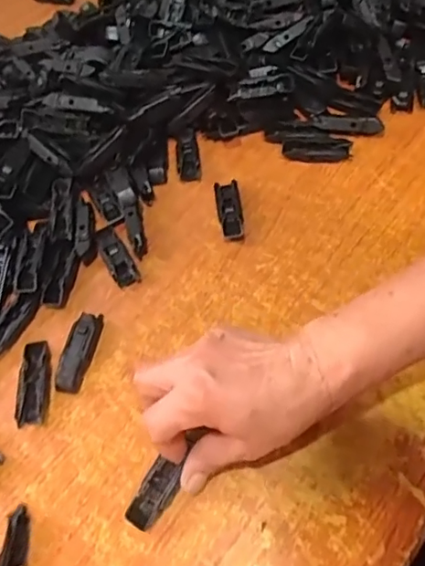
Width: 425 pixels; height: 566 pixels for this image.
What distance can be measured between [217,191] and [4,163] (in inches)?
8.19

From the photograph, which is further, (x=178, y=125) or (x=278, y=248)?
(x=178, y=125)

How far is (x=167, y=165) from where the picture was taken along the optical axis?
53.8 centimetres

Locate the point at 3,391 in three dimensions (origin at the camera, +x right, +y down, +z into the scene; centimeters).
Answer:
(-16.9, 8.6, 44.9)

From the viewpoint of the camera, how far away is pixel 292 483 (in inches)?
15.07

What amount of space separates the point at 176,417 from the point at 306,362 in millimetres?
87

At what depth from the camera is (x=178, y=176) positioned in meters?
0.53

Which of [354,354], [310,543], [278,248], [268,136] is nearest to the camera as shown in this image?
[354,354]

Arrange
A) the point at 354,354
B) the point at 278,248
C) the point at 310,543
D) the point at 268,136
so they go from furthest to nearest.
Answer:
1. the point at 268,136
2. the point at 278,248
3. the point at 310,543
4. the point at 354,354

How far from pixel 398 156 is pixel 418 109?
68mm

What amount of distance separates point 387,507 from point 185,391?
0.15m

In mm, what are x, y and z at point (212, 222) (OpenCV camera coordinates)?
(0, -57, 497)

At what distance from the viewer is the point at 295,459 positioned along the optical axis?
38.9 cm

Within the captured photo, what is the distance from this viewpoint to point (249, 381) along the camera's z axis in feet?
1.10

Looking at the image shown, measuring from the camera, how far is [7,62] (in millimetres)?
608

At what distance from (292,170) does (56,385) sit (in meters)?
0.29

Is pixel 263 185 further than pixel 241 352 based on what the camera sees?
Yes

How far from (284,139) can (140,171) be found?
0.478 feet

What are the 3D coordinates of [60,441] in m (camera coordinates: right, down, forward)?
(-0.114, 0.118, 0.421)

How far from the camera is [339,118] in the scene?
51.5cm

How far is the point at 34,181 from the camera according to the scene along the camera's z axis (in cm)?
51.0

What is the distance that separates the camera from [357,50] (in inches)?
21.16
